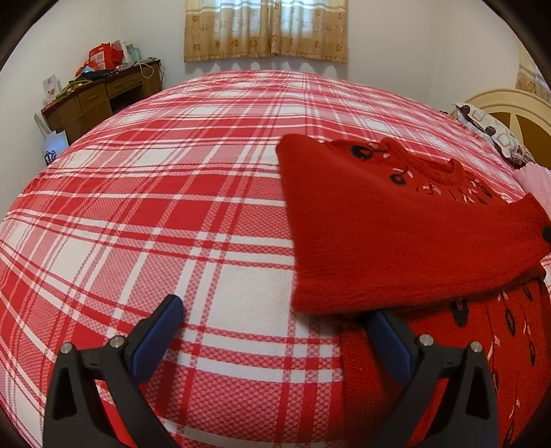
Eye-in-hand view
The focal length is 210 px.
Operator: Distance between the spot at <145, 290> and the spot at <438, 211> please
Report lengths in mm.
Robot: 248 mm
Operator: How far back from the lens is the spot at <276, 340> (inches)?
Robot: 3.8 in
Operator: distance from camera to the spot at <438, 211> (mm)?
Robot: 156 mm
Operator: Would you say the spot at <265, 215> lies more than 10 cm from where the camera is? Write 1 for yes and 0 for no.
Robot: 1
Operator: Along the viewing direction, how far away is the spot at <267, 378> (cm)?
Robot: 8.2 cm
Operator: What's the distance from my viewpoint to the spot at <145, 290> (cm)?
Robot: 11.1 cm
